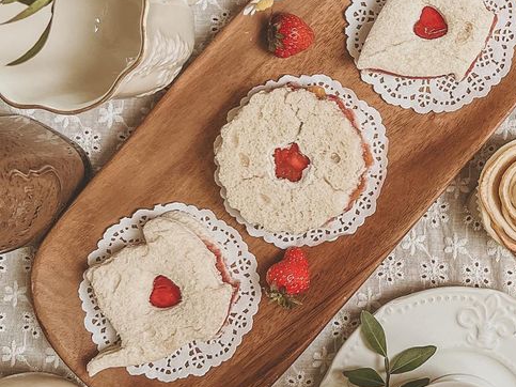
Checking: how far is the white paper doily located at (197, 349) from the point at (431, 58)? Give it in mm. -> 215 millimeters.
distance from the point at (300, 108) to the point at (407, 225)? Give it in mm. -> 91 millimeters.
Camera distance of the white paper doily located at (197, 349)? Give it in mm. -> 728 millimeters.
